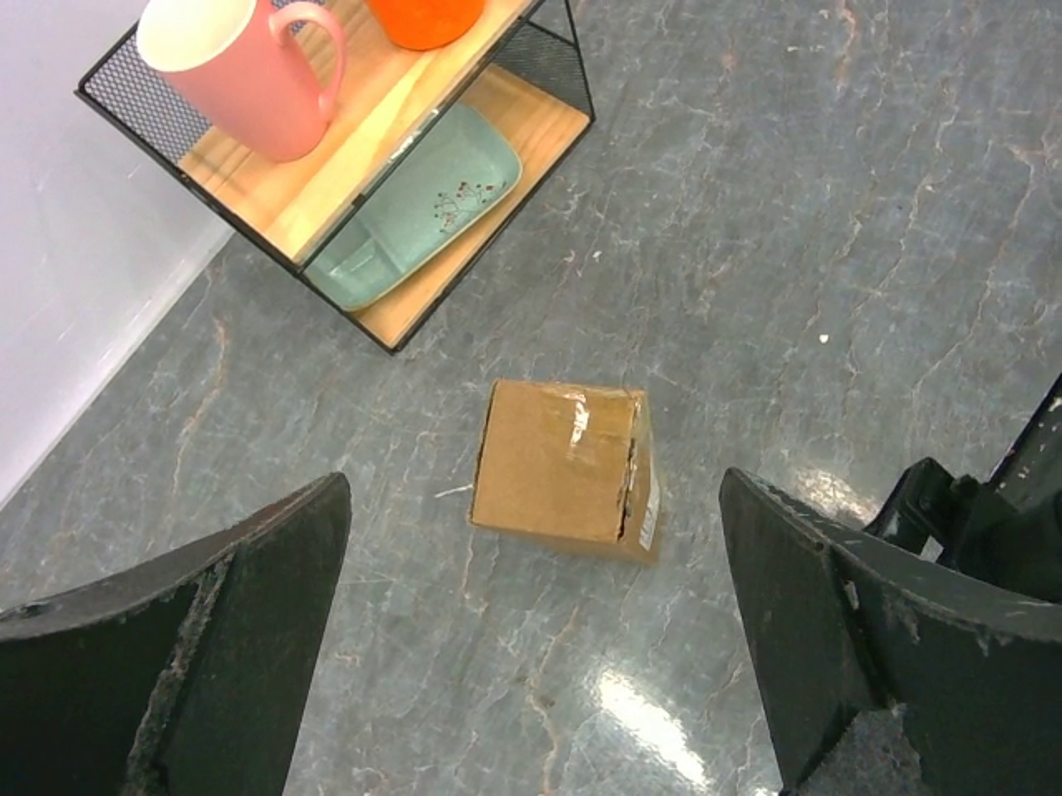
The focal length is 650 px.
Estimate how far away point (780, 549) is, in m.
0.11
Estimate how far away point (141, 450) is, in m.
0.64
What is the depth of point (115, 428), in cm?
65.1
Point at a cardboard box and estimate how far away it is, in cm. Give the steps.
Pixel: (556, 465)
Edges: (562, 544), (577, 385)
Apparent size = √((577 - 562)² + (544 - 385)²) = 160 px
Actual size ≈ 7.2 cm
Depth = focal length × actual size / apparent size = 650 × 7.2 / 160 = 29.2 cm
